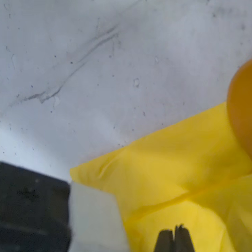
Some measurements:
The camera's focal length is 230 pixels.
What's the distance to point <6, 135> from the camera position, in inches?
9.6 inches, roughly.
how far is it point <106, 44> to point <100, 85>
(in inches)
~0.9 inches
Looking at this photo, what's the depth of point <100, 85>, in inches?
Its depth is about 5.5 inches.
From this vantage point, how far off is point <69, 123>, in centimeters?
About 17.1 centimeters.
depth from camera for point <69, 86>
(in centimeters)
It's about 16.0 centimeters away.
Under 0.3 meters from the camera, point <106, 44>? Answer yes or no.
Yes
